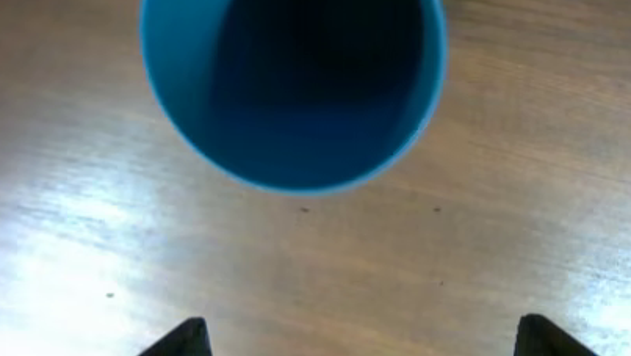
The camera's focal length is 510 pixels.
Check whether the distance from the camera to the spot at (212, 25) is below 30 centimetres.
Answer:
yes
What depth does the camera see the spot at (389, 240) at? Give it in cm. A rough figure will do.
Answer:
Around 36 centimetres.
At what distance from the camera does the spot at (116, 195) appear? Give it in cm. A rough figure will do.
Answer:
About 39 centimetres from the camera.
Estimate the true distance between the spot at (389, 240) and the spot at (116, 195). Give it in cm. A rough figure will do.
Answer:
Looks like 20 centimetres.
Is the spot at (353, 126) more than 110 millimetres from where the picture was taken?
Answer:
yes
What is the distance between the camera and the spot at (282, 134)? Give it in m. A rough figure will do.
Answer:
About 0.20 metres.
